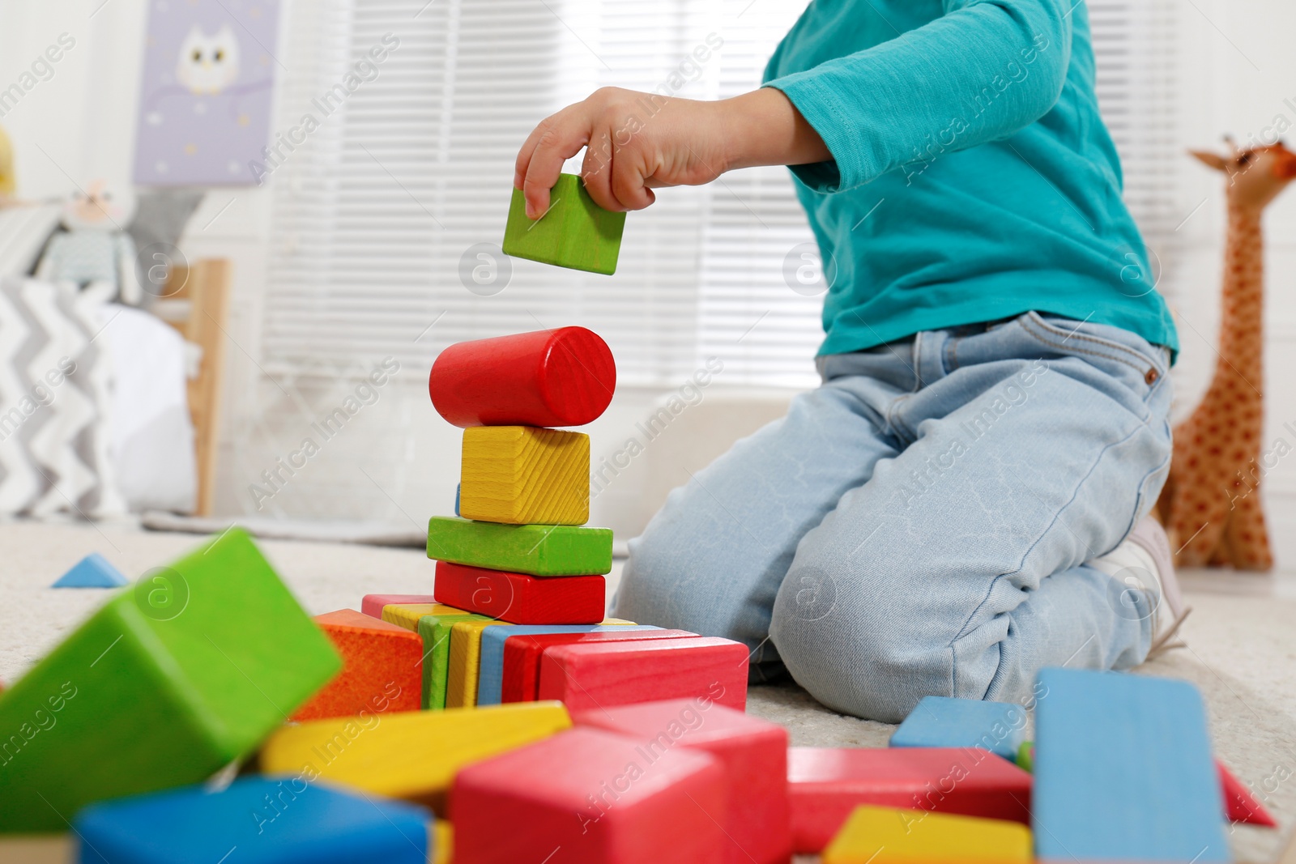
1. Give me the depth of the green rectangular block near (x=522, y=546).
[1] 57.9 centimetres [2] 35.4 centimetres
[2] 35.4 centimetres
2. Estimate depth: the blue rectangular block near (x=496, y=650).
[1] 23.1 centimetres [2] 16.1 centimetres [3] 33.1 centimetres [4] 47.4 centimetres
[3] 33.1 centimetres
3. Grasp planning: width of the red wooden cylinder near (x=525, y=380)?
[1] 3.5 centimetres [2] 4.9 centimetres [3] 2.5 centimetres
[3] 2.5 centimetres
